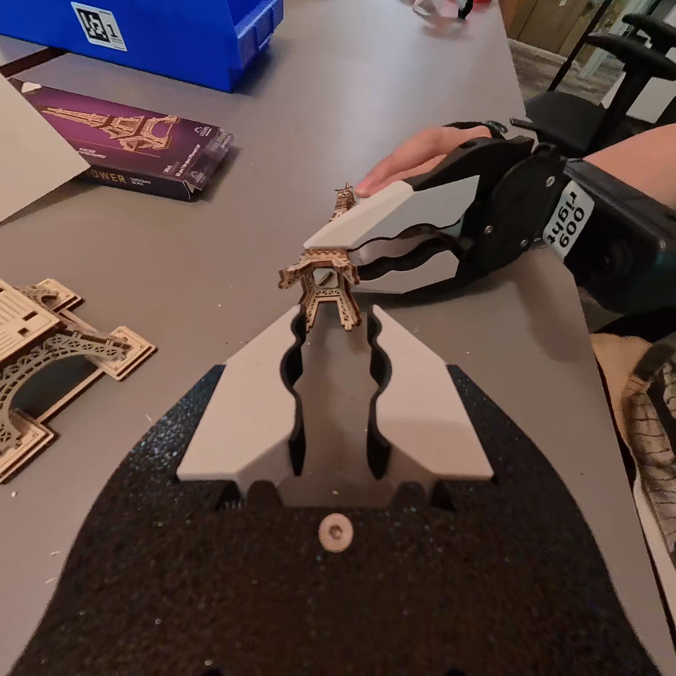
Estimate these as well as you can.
**Could you estimate how far the point at <162, 577> is from the camera in centimetres? Number only.**
4.5

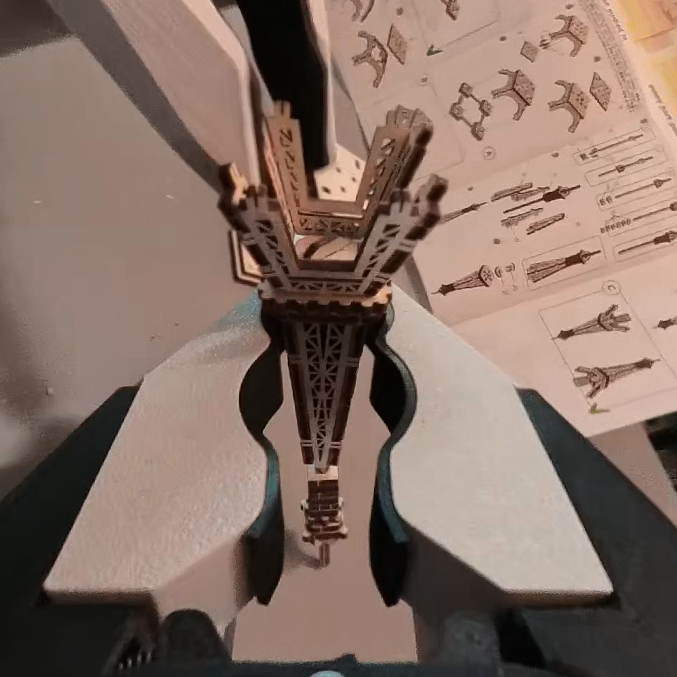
**Could you estimate how far the point at <64, 75> is from the camera in centimetres? Number only.**
20.2

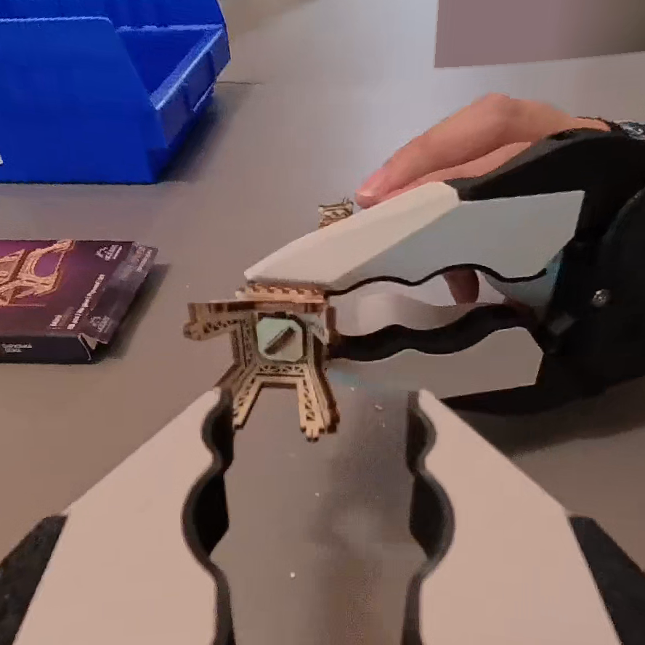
**Could you estimate how far the point at <603, 342> is from the camera in centimetres? Number only.**
20.9

